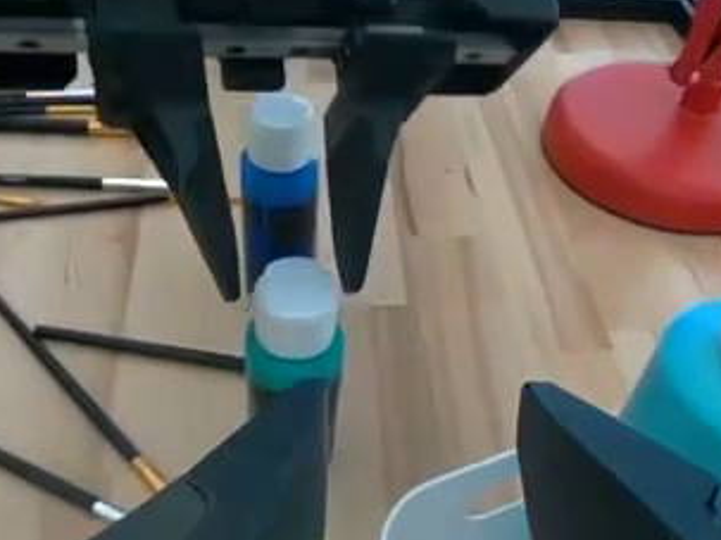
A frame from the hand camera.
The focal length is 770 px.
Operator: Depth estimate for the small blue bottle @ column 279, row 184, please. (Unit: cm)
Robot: 32.3
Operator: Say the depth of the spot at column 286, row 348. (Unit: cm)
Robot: 24.6
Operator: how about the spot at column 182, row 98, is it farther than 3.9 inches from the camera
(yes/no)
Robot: yes
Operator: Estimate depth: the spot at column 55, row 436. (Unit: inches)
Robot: 12.2
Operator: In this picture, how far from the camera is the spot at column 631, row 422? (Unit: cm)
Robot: 20.5
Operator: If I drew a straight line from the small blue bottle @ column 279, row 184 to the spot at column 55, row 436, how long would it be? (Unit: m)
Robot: 0.137
